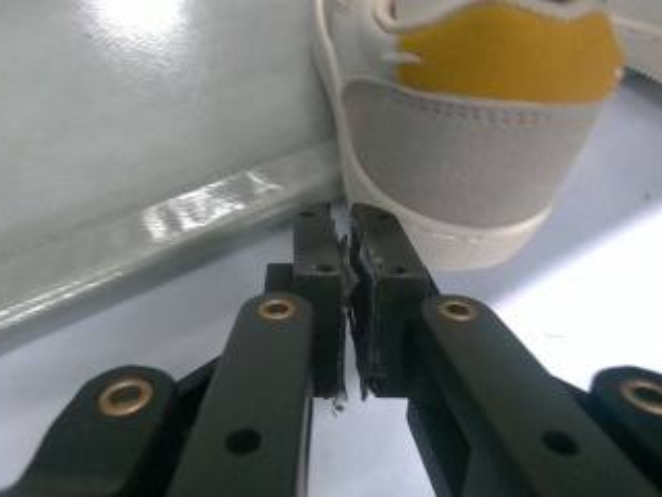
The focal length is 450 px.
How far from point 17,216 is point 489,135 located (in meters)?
0.14

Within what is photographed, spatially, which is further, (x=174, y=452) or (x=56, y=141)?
(x=56, y=141)

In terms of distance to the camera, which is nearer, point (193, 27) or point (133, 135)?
point (133, 135)

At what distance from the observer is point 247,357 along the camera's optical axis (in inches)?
2.58

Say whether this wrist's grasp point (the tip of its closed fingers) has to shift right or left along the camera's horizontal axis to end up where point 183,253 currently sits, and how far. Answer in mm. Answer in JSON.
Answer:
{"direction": "left", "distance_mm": 47}

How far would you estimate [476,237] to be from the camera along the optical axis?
0.391 feet

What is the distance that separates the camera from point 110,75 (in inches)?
6.52

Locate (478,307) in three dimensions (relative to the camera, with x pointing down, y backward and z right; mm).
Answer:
(10, -79, 26)

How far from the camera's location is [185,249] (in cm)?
14.1

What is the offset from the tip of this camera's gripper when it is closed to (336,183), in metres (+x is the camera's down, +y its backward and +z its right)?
(-0.019, -0.053, 0.001)

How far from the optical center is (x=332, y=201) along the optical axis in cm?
16.2

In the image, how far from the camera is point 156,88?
0.17 metres

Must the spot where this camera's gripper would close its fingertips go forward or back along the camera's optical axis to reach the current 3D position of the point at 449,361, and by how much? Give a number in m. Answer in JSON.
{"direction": "back", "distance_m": 0.042}

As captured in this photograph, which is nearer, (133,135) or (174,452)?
(174,452)

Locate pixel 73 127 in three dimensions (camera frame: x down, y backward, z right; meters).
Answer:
(-0.043, -0.154, -0.091)

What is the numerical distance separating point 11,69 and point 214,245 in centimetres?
10.4

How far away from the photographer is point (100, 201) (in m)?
0.14

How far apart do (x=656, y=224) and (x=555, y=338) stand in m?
0.07

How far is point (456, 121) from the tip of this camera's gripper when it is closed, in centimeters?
3.9

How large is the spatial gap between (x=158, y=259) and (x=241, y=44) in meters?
0.10

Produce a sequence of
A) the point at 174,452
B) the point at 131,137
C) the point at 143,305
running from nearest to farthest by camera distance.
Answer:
the point at 174,452 → the point at 143,305 → the point at 131,137

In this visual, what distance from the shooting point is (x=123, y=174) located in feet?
0.49

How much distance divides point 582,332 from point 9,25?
9.41 inches

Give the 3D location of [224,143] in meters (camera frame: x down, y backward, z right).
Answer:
(-0.038, -0.162, -0.039)

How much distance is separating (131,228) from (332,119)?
0.278 ft

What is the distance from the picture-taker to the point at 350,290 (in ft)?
0.33

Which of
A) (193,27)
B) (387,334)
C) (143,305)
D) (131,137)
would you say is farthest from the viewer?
(193,27)
